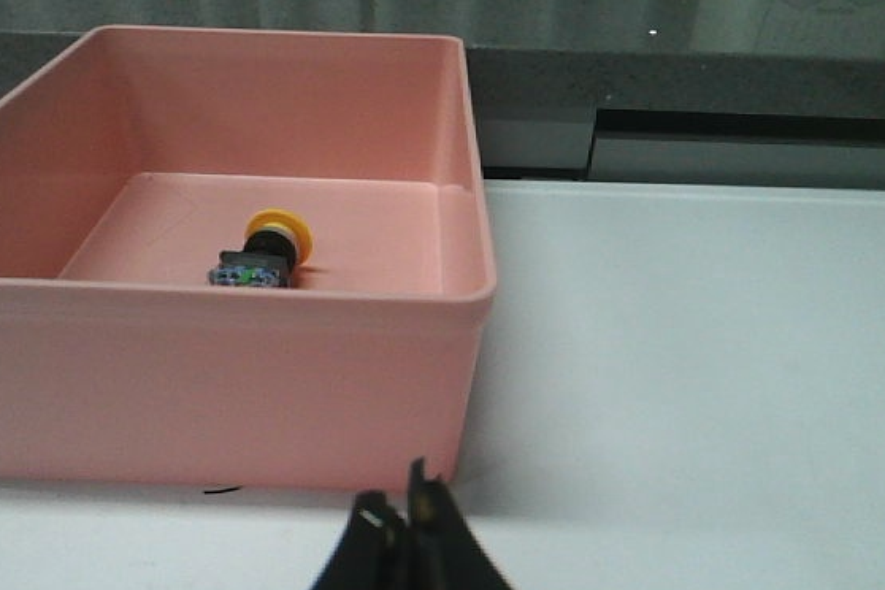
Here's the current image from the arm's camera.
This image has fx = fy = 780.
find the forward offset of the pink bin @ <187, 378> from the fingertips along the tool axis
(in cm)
15.6cm from the fingertips.
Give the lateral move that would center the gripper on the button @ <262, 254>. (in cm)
7.1cm to the left.
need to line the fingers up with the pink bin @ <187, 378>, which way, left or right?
left
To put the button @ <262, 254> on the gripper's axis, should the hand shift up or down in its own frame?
Shift down.
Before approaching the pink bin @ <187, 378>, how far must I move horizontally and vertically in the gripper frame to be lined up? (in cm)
Move 7.6cm to the left and 4.1cm down.
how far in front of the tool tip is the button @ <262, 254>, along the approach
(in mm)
Around 294mm forward.
